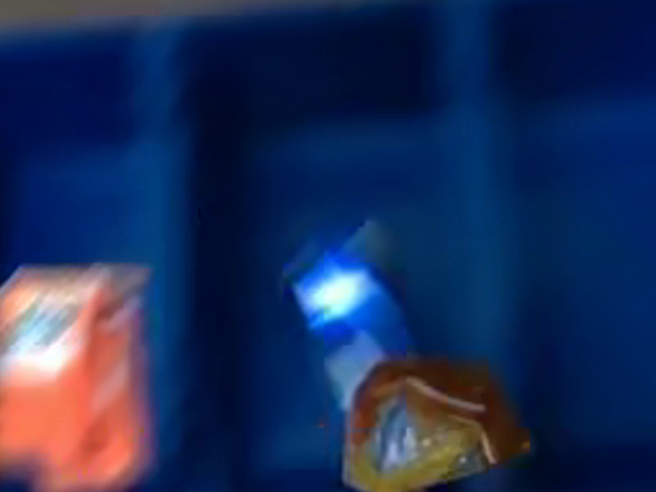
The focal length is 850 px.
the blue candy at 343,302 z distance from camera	265 millimeters.
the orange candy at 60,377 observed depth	291 millimeters.
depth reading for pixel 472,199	249 millimeters.
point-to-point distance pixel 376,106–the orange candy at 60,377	152 millimeters.
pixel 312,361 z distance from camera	322 millimeters.
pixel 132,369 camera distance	302 millimeters.
